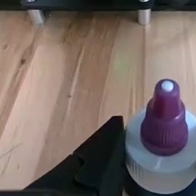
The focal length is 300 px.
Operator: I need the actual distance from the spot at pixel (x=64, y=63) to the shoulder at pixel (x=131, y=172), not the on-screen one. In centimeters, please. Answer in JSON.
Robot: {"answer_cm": 18.2}
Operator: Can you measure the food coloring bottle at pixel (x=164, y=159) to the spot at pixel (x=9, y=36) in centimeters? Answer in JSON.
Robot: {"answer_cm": 25.0}
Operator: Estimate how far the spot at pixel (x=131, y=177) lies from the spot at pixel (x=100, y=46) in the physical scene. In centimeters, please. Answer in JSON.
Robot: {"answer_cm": 19.0}
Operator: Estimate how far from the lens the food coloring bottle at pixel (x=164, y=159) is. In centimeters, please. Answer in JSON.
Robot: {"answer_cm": 9.1}
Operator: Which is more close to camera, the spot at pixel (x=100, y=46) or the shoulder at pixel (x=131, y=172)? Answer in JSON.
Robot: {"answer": "shoulder at pixel (x=131, y=172)"}
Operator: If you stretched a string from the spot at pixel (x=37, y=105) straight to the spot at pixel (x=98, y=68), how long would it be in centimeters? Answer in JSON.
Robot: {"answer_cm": 5.9}
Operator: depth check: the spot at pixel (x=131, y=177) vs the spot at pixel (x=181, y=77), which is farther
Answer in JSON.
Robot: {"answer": "spot at pixel (x=181, y=77)"}
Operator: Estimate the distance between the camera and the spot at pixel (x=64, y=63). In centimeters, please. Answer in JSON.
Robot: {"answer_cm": 26.8}
